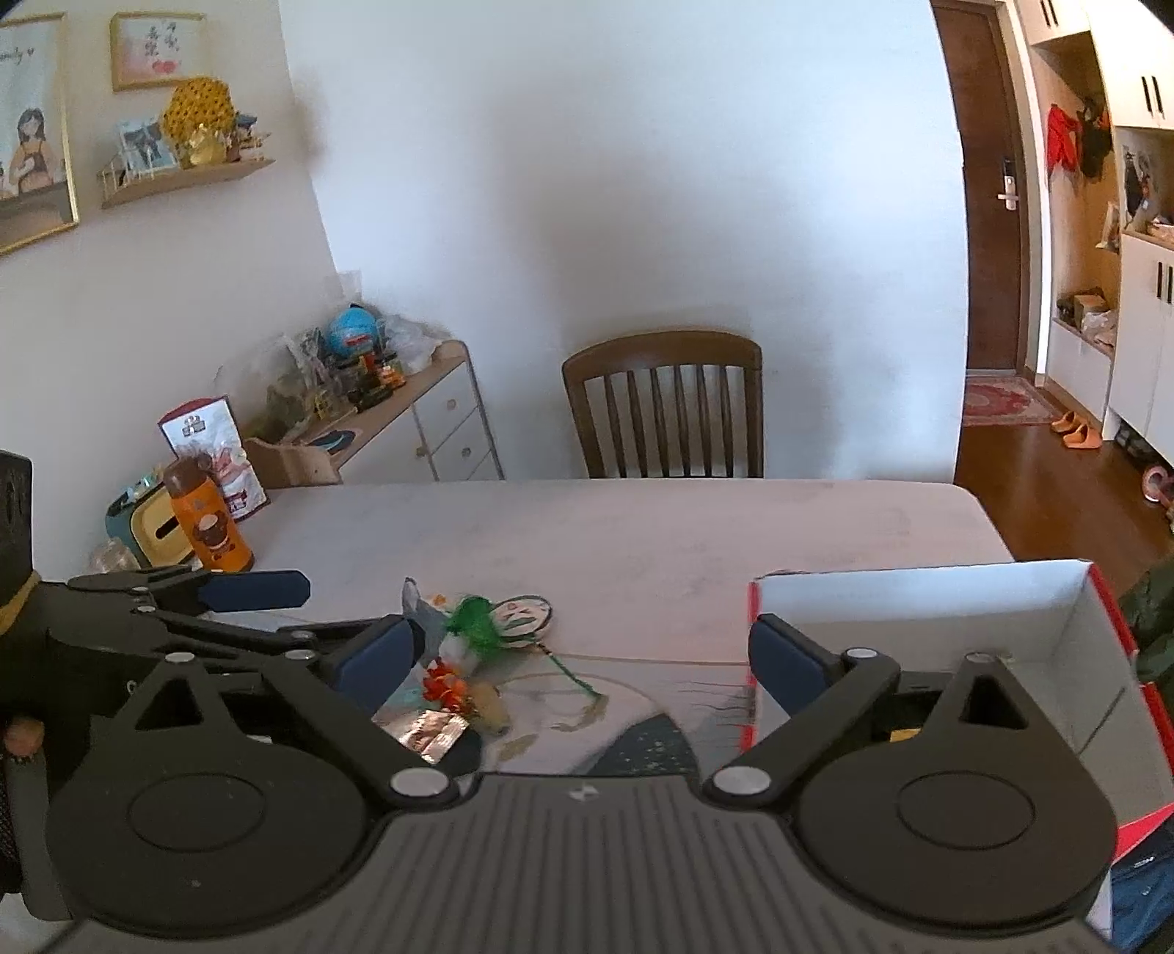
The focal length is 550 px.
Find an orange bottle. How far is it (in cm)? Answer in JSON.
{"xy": [208, 525], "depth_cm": 64.8}
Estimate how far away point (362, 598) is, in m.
0.611
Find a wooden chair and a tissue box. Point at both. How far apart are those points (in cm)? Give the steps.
Wooden chair: pixel (664, 414), depth: about 127.7 cm
Tissue box: pixel (143, 517), depth: about 67.4 cm
Gap in the image plane: about 92.4 cm
Depth gap = 127.7 - 67.4 = 60.3 cm
Total distance = sqrt(gap in the image plane^2 + depth gap^2) = sqrt(92.4^2 + 60.3^2) = 110.3 cm
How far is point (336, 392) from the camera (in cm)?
122.4
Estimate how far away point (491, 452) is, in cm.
153.2
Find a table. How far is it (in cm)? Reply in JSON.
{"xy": [660, 528], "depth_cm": 61.5}
